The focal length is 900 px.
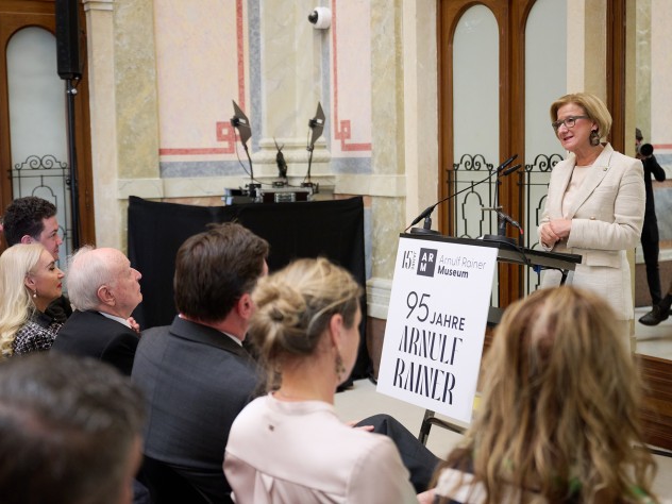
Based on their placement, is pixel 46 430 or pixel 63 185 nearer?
pixel 46 430

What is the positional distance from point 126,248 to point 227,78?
143cm

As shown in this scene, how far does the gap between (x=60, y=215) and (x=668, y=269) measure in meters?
4.08

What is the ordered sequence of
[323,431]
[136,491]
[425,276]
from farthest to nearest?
[425,276], [136,491], [323,431]

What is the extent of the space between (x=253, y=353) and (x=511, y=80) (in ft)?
10.8

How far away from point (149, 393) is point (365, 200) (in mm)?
3743

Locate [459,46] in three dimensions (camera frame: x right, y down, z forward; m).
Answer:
(0.74, -1.23, 5.42)

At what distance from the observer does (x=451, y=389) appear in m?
3.24

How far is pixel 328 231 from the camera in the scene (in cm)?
569

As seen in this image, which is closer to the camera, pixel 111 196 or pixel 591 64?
pixel 591 64

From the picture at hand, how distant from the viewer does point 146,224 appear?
5.59 meters

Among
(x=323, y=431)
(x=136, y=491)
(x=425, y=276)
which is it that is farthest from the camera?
(x=425, y=276)

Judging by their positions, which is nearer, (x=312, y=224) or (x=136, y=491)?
(x=136, y=491)

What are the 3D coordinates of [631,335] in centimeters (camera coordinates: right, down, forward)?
(133, 38, 407)

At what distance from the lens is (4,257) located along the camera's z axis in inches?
127

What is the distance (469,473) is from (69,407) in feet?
3.23

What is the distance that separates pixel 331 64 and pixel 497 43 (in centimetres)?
136

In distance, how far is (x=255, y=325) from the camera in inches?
70.5

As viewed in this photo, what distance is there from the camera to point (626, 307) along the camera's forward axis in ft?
12.1

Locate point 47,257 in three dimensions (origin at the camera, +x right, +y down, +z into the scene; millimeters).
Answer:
(-1039, 21, 3258)

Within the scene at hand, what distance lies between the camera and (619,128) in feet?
14.3

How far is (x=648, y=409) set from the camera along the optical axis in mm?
4259

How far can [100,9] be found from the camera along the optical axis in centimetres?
611
